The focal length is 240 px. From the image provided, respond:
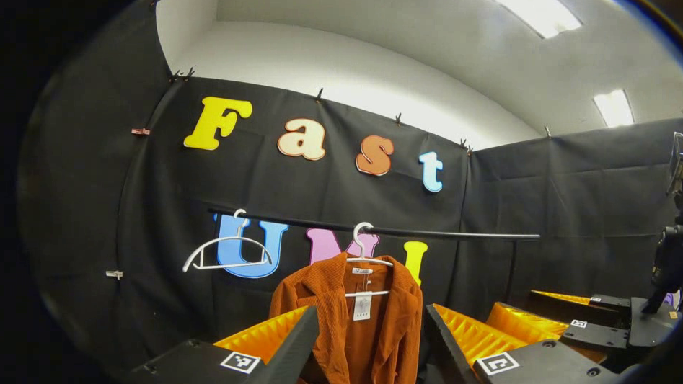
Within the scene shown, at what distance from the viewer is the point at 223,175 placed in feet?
3.081

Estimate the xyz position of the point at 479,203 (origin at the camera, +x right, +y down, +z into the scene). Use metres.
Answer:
(0.749, 0.067, 1.099)

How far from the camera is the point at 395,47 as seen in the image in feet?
6.280

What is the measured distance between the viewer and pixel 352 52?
5.820 ft

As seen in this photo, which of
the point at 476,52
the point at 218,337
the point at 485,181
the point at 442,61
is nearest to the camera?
the point at 218,337

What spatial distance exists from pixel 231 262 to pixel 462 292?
1155 millimetres

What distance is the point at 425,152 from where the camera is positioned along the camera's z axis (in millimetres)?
1257

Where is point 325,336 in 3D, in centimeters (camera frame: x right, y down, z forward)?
(-4.5, 33.5, 39.0)

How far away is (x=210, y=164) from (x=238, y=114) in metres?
0.320

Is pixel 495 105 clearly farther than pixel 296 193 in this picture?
Yes

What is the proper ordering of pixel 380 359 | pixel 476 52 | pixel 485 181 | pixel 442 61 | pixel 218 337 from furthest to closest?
pixel 442 61 > pixel 476 52 > pixel 485 181 > pixel 218 337 > pixel 380 359

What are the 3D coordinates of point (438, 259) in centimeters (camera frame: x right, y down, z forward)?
(51.0, 40.6, 109.8)

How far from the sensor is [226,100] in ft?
3.343

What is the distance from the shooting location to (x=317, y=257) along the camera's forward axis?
0.966 m

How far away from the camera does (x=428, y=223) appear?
113.5 cm

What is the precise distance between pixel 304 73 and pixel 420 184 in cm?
128.6

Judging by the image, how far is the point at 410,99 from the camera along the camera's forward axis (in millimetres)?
1737

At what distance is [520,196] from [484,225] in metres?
0.261

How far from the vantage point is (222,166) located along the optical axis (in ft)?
3.112

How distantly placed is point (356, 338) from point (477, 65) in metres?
2.634

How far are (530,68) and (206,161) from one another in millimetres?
2758

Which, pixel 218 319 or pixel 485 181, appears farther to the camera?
pixel 485 181
